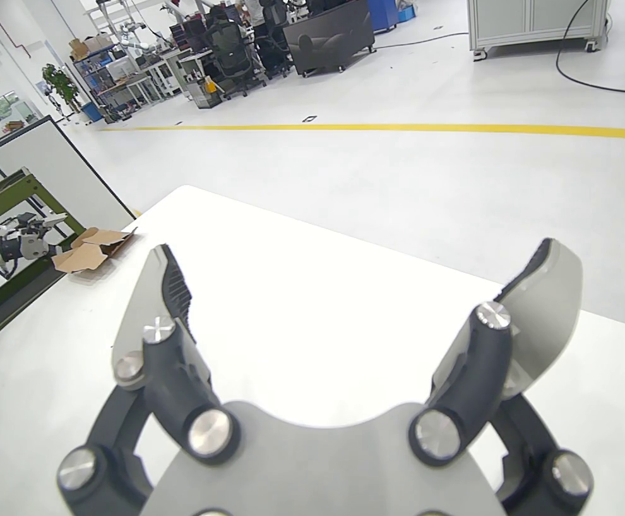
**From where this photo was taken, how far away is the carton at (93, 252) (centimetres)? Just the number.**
67

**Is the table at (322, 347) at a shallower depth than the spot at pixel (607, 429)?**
no

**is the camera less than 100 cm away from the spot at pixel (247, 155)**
no

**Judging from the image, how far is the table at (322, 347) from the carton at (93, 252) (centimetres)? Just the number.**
58

